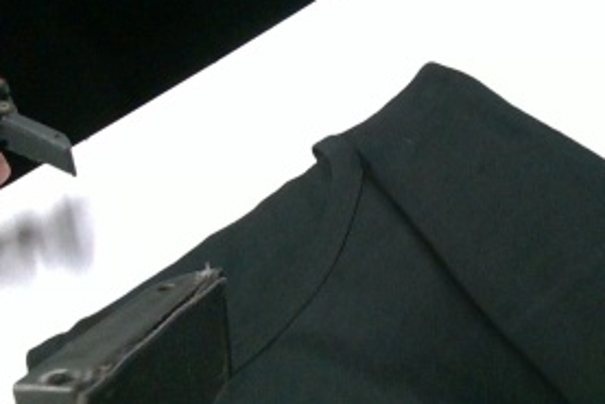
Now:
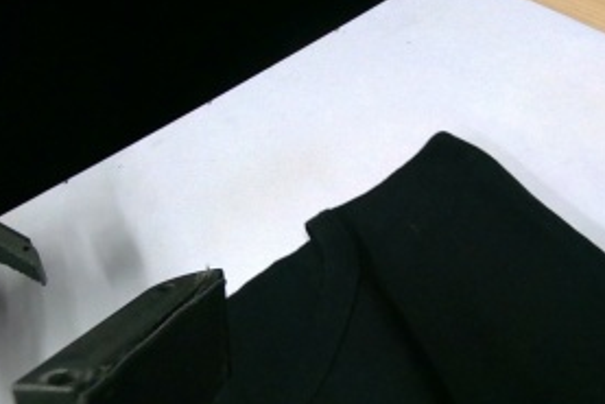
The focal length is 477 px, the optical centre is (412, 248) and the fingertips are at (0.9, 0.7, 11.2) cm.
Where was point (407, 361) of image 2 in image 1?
[408, 241]
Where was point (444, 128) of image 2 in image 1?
[433, 60]
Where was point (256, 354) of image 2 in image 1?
[273, 254]
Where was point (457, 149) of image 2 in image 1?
[446, 74]
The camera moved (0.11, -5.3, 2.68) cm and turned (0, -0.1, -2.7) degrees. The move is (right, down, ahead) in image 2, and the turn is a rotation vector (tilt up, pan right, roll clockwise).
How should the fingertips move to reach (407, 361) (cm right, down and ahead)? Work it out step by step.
In image 1: (408, 241)
Lens distortion: small
Without the rotation = (408, 241) rotated by (0, 0.1, 2.7) degrees = (409, 241)
Disparity in y = 241 - 361 = -120 px
Pixels from centre = 241 - 248 = -7 px
Depth = (focal length × move down - pixels from centre × move ahead) / disparity = (477 × (-5.3) - (-7) × 2.68) / (-120) = (-2528.1 - (-18.76)) / (-120) = -2509.34 / (-120) = 20.9 cm
Right of the camera = (x - centre x) × depth / focal length = (407 - 412) × 20.9 / 477 = -0.2 cm
Down from the camera = (y - centre y) × depth / focal length = (361 - 248) × 20.9 / 477 = 5.0 cm
From the fingertips = (right, down, depth) - fingertips = (-0.2, 5.0, 20.9) - (0.9, 0.7, 11.2) = (-1.1, 4.3, 9.7) cm
Between the fingers? no
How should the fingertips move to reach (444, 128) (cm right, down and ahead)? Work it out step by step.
In image 1: (433, 60)
Lens distortion: small
Without the rotation = (433, 60) rotated by (0, 0.1, 2.7) degrees = (443, 61)
Disparity in y = 61 - 128 = -67 px
Pixels from centre = 61 - 248 = -187 px
Depth = (focal length × move down - pixels from centre × move ahead) / disparity = (477 × (-5.3) - (-187) × 2.68) / (-67) = (-2528.1 - (-501.16)) / (-67) = -2026.94 / (-67) = 30.3 cm
Right of the camera = (x - centre x) × depth / focal length = (444 - 412) × 30.3 / 477 = 2.0 cm
Down from the camera = (y - centre y) × depth / focal length = (128 - 248) × 30.3 / 477 = -7.6 cm
From the fingertips = (right, down, depth) - fingertips = (2.0, -7.6, 30.3) - (0.9, 0.7, 11.2) = (1.1, -8.3, 19.1) cm
Between the fingers? no
